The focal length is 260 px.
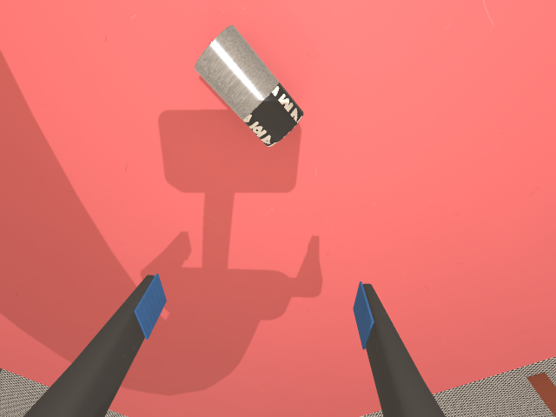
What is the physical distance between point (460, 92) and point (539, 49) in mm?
37

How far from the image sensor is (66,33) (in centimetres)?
12.9

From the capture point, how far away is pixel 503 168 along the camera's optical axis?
0.526 ft

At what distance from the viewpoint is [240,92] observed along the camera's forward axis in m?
0.117

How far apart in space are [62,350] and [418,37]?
41.3 centimetres

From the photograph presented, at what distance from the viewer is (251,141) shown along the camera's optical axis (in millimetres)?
155

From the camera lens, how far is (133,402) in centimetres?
34.5

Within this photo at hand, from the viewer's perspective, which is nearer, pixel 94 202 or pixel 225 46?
pixel 225 46

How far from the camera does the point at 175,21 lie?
0.411 feet

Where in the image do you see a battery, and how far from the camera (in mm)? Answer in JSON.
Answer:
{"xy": [248, 87], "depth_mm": 116}

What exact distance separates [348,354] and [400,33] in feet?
0.919

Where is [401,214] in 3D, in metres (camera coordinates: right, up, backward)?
(0.085, -0.004, -0.180)

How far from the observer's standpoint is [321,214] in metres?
0.181

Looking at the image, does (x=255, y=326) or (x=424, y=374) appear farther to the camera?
(x=424, y=374)

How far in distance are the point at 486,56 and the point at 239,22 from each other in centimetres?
12.3

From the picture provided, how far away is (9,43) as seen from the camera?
132mm

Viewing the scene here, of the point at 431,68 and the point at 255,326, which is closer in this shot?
the point at 431,68

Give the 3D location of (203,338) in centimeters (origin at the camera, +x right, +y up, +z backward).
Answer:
(-7.5, -13.1, -26.3)
